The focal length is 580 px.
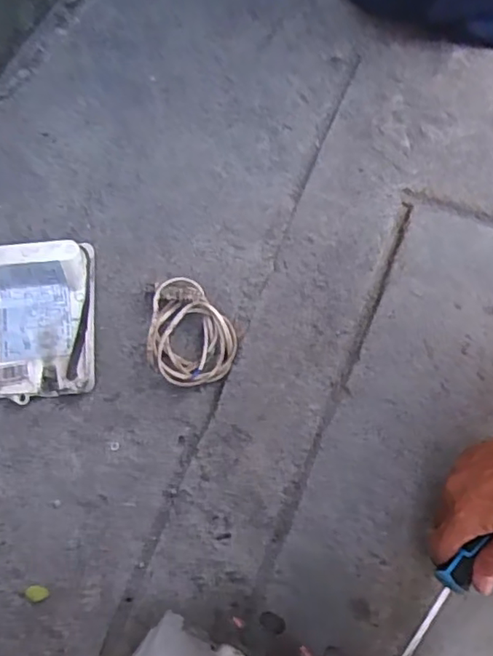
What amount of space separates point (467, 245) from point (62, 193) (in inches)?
15.99

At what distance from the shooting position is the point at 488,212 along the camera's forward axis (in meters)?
0.586

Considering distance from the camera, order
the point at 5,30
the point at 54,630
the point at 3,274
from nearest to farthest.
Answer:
the point at 54,630
the point at 3,274
the point at 5,30

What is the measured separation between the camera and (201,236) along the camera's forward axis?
582mm

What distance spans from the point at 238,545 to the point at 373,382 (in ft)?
0.650

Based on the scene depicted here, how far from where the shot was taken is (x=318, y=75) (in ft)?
2.121

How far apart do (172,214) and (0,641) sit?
0.430m

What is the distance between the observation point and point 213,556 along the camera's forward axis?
520 millimetres

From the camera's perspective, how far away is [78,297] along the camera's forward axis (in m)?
0.565

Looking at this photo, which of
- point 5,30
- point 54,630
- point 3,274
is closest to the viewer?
point 54,630

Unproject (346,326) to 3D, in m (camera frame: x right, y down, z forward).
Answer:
(0.096, 0.000, 0.557)

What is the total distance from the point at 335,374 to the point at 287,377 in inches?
1.80

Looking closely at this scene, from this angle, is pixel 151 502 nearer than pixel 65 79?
Yes

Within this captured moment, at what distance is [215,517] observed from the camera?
53.1 cm

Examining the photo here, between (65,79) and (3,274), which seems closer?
(3,274)

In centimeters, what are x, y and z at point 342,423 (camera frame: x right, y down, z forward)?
(9.1, 9.1, 54.6)

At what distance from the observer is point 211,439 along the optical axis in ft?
1.801

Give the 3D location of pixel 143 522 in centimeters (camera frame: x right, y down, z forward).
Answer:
(-9.7, 18.3, 52.7)

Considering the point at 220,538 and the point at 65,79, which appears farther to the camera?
the point at 65,79

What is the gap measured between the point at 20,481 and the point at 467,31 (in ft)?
2.111

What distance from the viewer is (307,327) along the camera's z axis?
560mm

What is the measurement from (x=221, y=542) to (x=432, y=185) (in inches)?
16.02

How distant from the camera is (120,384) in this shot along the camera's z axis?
56.2 cm
